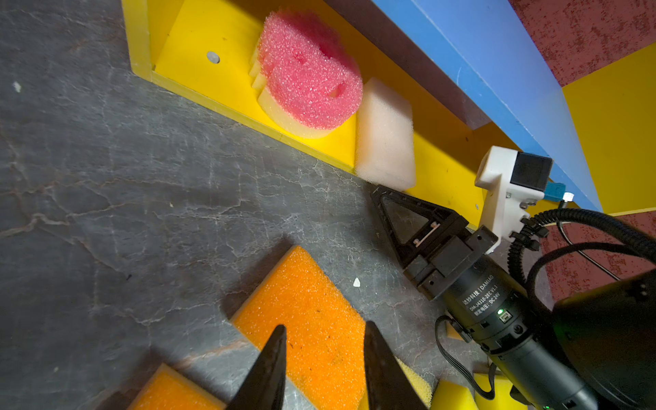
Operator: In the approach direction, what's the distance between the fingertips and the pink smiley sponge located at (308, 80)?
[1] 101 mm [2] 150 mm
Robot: 2
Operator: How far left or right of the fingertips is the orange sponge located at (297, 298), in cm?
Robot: 2.0 cm left
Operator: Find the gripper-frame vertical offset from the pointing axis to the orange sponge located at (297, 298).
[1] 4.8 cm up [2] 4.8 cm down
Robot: 2
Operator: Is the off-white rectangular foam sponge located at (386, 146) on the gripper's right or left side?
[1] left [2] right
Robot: 2
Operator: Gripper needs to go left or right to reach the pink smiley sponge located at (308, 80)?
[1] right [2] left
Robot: 2
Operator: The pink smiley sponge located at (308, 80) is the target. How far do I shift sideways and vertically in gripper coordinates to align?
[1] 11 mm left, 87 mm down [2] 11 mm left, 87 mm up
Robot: 2
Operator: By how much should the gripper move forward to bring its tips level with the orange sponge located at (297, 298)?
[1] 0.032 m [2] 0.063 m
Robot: 2
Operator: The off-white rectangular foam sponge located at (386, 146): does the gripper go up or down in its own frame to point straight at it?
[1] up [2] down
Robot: 1
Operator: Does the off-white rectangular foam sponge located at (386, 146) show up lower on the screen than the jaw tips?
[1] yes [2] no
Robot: 2
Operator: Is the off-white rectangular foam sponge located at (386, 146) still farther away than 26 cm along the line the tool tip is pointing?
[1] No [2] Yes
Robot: 1
